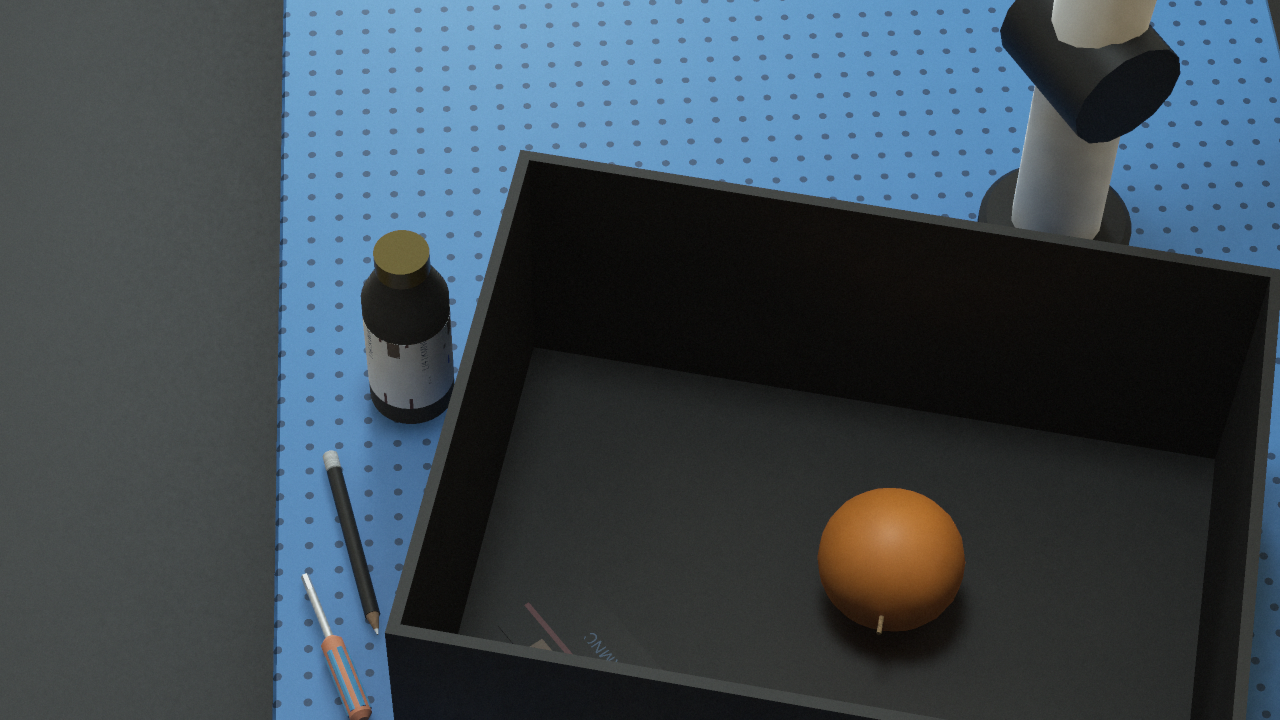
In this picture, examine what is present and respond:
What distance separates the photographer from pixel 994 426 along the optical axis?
66.02 inches

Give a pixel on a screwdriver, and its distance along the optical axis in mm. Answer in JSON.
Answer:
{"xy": [340, 663], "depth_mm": 1571}

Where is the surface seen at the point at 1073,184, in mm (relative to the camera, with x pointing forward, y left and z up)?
(1660, -241, 97)

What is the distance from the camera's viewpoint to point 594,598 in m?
1.606

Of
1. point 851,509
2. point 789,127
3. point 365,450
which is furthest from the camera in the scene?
point 789,127

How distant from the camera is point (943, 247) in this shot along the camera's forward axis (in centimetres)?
156.2

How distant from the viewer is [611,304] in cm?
165.7

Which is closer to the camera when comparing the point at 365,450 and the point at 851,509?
the point at 851,509

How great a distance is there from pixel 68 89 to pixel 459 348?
1081 mm

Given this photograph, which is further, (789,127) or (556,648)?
(789,127)

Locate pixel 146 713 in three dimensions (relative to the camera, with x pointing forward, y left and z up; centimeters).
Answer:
(231.0, 38.1, -27.3)

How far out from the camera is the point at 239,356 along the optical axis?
2510mm

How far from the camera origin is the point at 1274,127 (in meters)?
1.812

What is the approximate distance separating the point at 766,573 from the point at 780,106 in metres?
0.335

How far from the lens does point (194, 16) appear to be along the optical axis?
2.733m

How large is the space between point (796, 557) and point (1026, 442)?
15.2cm

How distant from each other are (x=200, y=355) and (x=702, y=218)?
3.331 ft

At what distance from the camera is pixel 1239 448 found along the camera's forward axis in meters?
1.545
